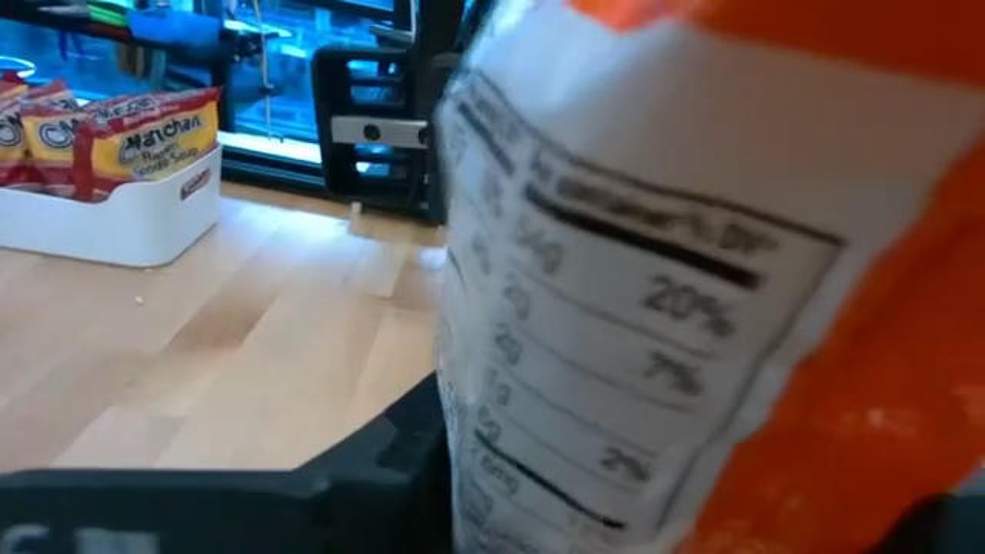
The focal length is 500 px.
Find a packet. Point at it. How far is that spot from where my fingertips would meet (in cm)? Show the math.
Where the fingertips would meet: at (543, 369), depth ≈ 11.0 cm
Packet: at (148, 133), depth ≈ 39.9 cm
Ahead = object depth - fingertip depth = 39.9 - 11.0 = 28.9 cm
Right of the fingertips ≈ -29.2 cm
Down from the fingertips ≈ -14.0 cm
Total distance = sqrt(ahead^2 + right^2 + down^2) = sqrt(28.9^2 + (-29.2)^2 + (-14.0)^2) = 43.4 cm
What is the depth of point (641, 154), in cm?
4.4
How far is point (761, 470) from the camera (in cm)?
5.5
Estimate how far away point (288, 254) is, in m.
0.496
